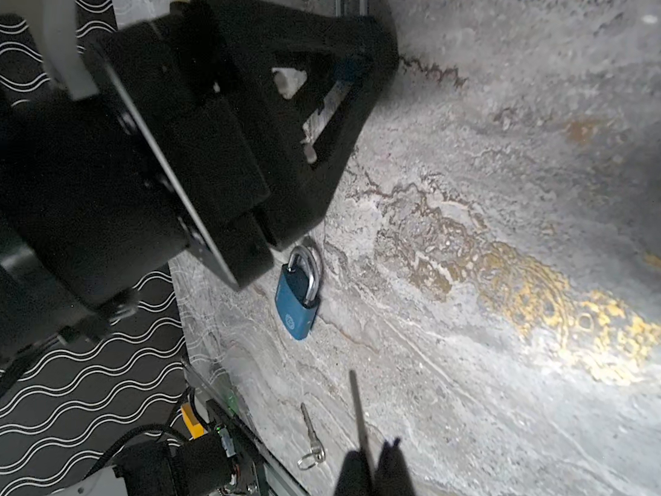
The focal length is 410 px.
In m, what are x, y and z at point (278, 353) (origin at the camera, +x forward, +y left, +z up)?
(0.348, 0.042, -0.082)

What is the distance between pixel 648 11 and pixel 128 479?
0.537 metres

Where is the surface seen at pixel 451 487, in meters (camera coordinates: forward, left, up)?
(0.185, -0.057, -0.104)

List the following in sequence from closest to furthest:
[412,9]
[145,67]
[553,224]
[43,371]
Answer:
[145,67] < [553,224] < [412,9] < [43,371]

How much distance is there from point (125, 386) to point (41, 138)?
0.746 m

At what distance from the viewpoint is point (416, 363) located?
0.622 ft

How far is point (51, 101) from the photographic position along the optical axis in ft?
0.395

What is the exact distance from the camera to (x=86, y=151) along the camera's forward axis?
111 millimetres

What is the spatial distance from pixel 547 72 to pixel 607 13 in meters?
0.019

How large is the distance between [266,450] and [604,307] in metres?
0.400

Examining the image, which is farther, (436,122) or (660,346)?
(436,122)

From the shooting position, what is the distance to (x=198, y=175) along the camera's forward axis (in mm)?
106

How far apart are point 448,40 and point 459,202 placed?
0.054m

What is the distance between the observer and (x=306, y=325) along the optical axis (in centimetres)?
27.0

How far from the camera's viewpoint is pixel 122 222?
0.114 m

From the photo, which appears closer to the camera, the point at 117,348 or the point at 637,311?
the point at 637,311

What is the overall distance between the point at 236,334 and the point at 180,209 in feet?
1.151

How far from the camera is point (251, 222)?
4.63 inches

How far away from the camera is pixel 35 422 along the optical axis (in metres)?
0.694

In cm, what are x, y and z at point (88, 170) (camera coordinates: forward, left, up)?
(11.1, 6.1, 1.9)

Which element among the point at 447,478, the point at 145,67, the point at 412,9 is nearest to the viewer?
the point at 145,67

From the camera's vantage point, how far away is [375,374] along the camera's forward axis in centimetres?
22.5
